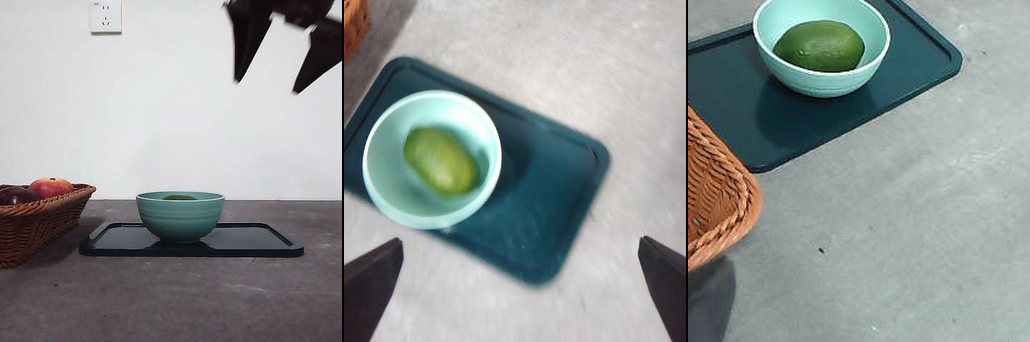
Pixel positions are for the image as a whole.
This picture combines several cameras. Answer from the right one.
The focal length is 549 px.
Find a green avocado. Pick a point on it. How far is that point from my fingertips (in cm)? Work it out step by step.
Where the fingertips would meet: at (930, 268), depth ≈ 12.3 cm
Green avocado: at (821, 45), depth ≈ 49.9 cm
Ahead = object depth − fingertip depth = 49.9 − 12.3 = 37.6 cm
Right of the fingertips ≈ -9.6 cm
Down from the fingertips ≈ -11.2 cm
Straight-line distance = √(ahead² + right² + down²) = √(37.6² + (-9.6)² + (-11.2)²) = 40.4 cm
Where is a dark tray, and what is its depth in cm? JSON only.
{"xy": [918, 52], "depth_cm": 58.6}
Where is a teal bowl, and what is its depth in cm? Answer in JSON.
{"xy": [789, 69], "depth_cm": 47.3}
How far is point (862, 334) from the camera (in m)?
0.386
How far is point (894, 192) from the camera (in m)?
0.468
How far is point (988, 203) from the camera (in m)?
0.479
